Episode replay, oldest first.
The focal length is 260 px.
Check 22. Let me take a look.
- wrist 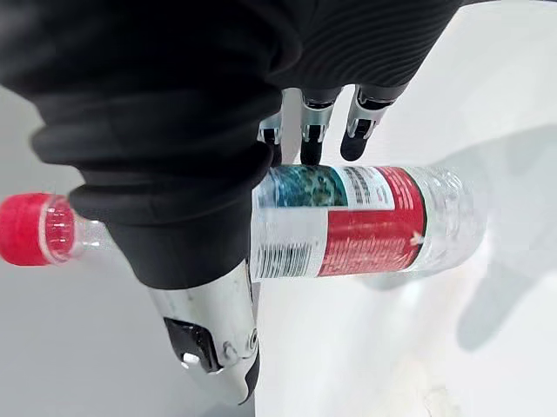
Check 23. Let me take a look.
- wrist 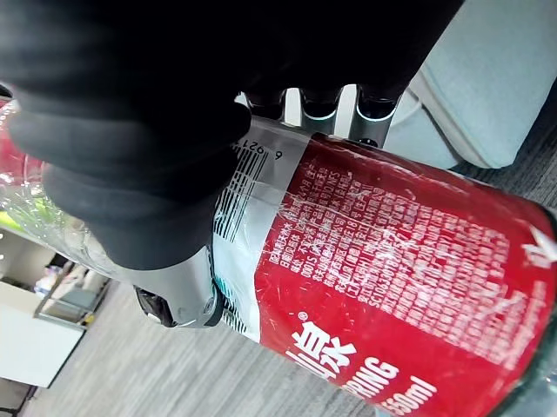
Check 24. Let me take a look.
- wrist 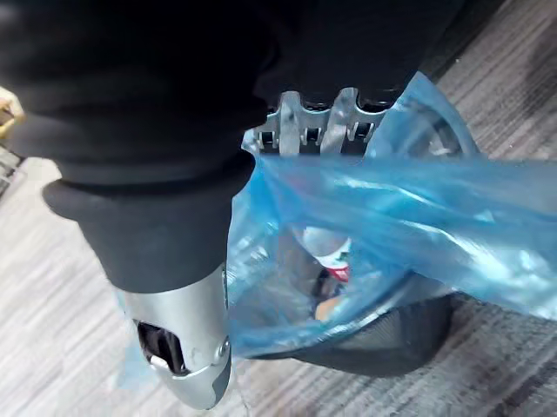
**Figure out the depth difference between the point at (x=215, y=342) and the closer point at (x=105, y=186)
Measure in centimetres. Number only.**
7.4

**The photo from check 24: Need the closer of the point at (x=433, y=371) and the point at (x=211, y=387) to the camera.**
point at (x=211, y=387)

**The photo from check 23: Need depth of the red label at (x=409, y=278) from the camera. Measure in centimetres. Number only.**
7.3

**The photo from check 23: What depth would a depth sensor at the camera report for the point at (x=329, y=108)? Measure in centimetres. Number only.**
13.1

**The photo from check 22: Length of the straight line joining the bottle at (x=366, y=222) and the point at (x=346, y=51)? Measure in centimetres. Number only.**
7.5

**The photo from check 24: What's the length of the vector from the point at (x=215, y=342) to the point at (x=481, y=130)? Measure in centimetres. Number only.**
55.8

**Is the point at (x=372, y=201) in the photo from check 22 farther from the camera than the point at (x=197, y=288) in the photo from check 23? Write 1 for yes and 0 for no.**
1

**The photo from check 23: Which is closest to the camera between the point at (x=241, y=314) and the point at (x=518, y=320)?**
point at (x=518, y=320)

